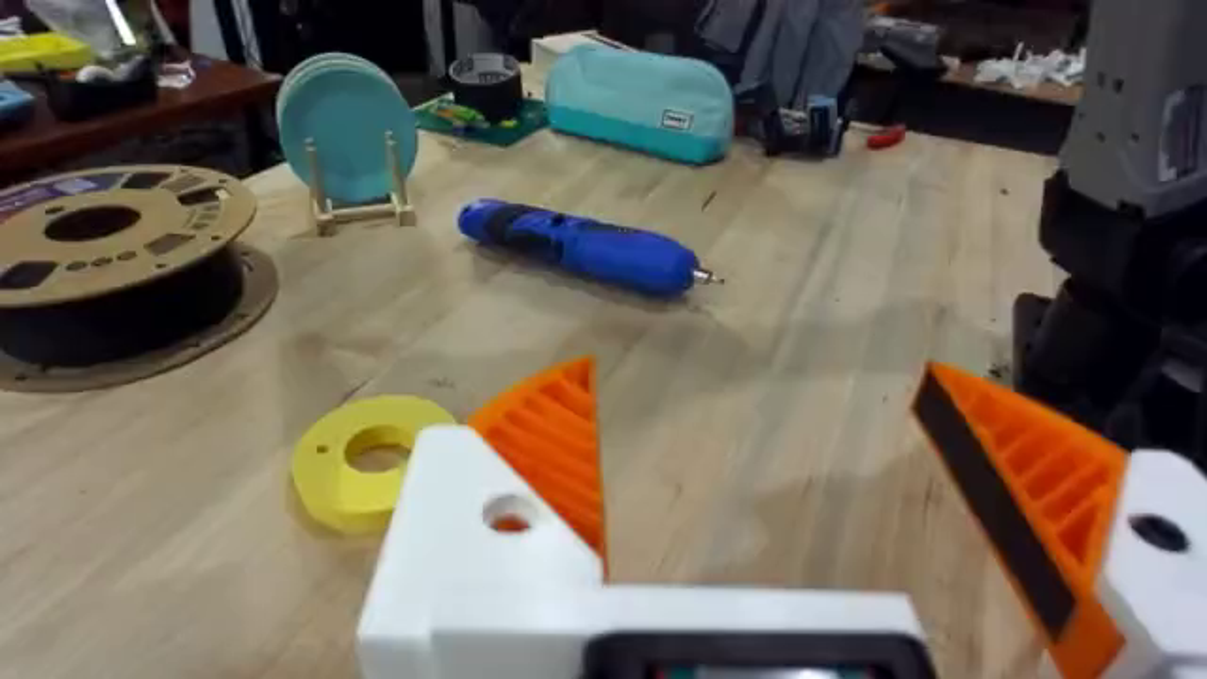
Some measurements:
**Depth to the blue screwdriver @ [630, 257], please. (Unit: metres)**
Its depth is about 0.514 metres.

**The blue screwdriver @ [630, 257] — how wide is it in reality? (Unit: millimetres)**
That'd be about 44 millimetres.

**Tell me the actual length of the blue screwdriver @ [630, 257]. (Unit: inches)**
I'd put the blue screwdriver @ [630, 257] at 8.8 inches.

